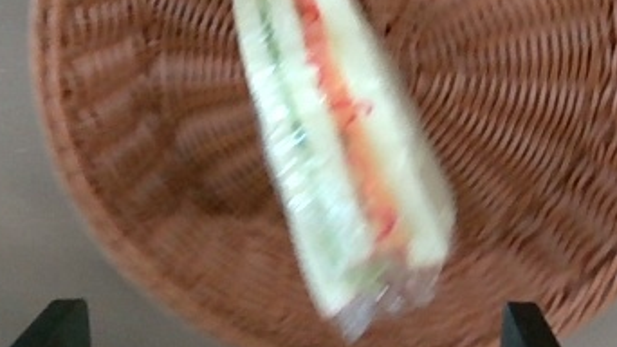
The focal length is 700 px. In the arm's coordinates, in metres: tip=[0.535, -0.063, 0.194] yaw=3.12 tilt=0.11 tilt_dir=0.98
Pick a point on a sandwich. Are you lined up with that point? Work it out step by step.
Sandwich: at (338, 134)
Spot straight below the gripper: (331, 170)
Gap right in the picture ≈ 0.002 m
Gap up in the picture ≈ 0.010 m
Picture right, in the arm's axes = (cos(yaw), sin(yaw)) = (cos(3.12), sin(3.12)) = (-1.000, 0.022)
Picture up, in the arm's axes = (-sin(yaw), cos(yaw)) = (-0.022, -1.000)
Move = gap right · picture right + gap up · picture up = 0.002 · (-1.000, 0.022) + 0.010 · (-0.022, -1.000) = (-0.002, -0.010) m
New position = tip + move = (0.535, -0.063) + (-0.002, -0.010) = (0.533, -0.073) m
Distance to move = √((-0.002)² + (-0.010)²) = 0.010 m
Lined up (within 0.02 m)? 0.010 < 0.02, so yes
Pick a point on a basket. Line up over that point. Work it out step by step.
Basket: at (567, 6)
Spot straight below the gripper: (331, 170)
Gap right in the picture ≈ 0.102 m
Gap up in the picture ≈ 0.046 m
Picture right, in the arm's axes = (cos(yaw), sin(yaw)) = (cos(3.12), sin(3.12)) = (-1.000, 0.022)
Picture up, in the arm's axes = (-sin(yaw), cos(yaw)) = (-0.022, -1.000)
Move = gap right · picture right + gap up · picture up = 0.102 · (-1.000, 0.022) + 0.046 · (-0.022, -1.000) = (-0.103, -0.044) m
New position = tip + move = (0.535, -0.063) + (-0.103, -0.044) = (0.432, -0.107) m
Distance to move = √((-0.103)² + (-0.044)²) = 0.112 m
Already lined up (within 0.02 m)? 0.112 ≥ 0.02, so no
